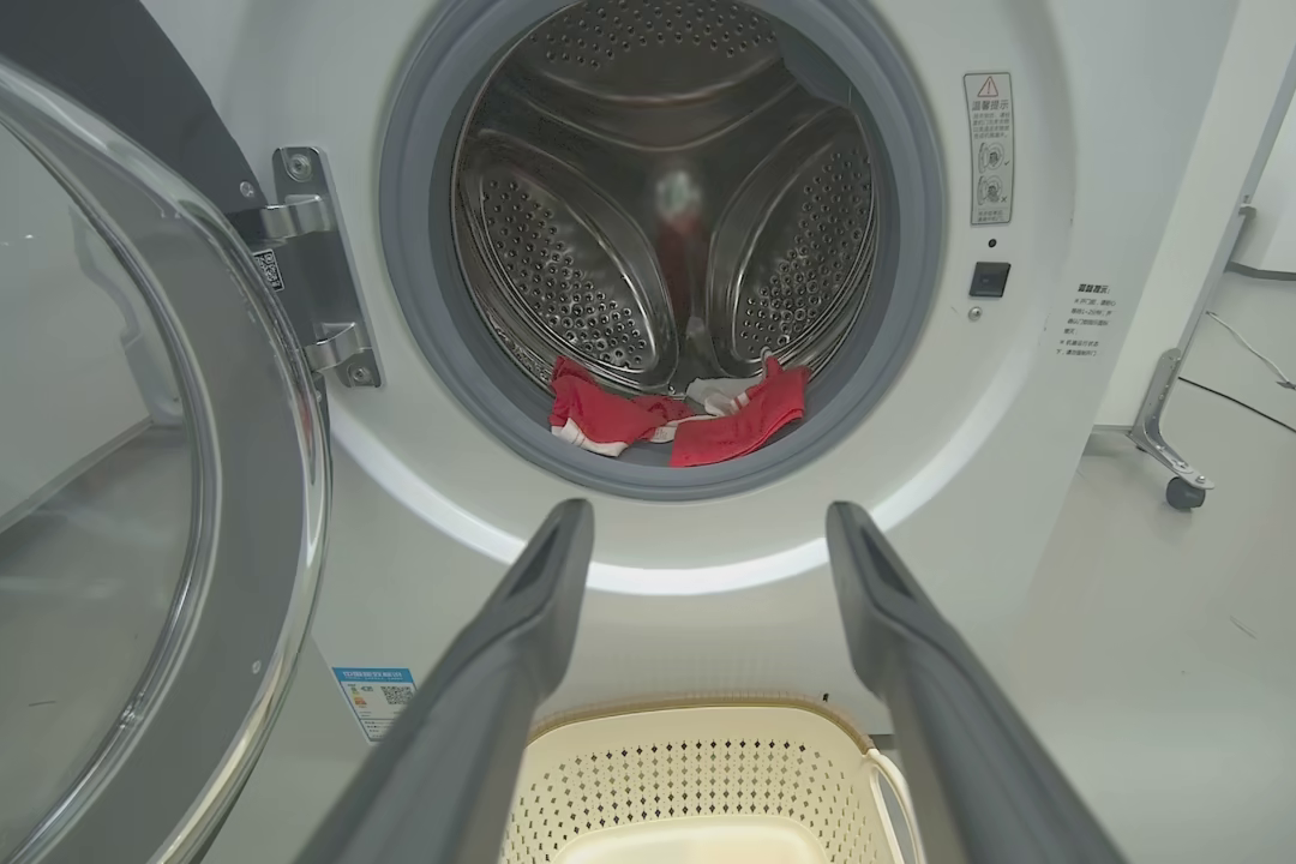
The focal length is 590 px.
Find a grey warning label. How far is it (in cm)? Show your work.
Position in the image: (990, 148)
Edge pixels: (986, 73), (995, 224)
Span in pixels = sqrt((995 - 986)^2 + (224 - 73)^2) = 151 px
Actual span: about 7.7 cm
Distance from the camera = focal length * actual span / span in pixels = 590 * 7.7 / 151 = 30.1 cm
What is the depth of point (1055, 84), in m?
0.289
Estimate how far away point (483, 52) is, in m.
0.293
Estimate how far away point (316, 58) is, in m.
0.283
